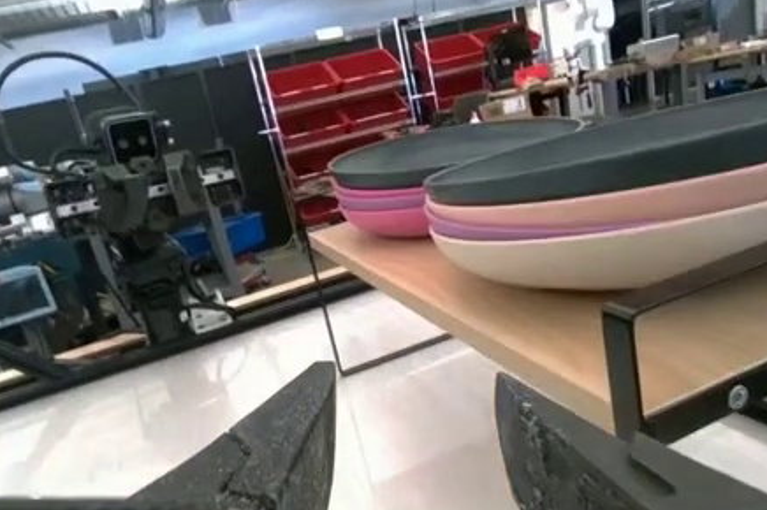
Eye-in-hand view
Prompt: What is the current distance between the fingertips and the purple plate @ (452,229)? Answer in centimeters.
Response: The purple plate @ (452,229) is 13.2 cm away.

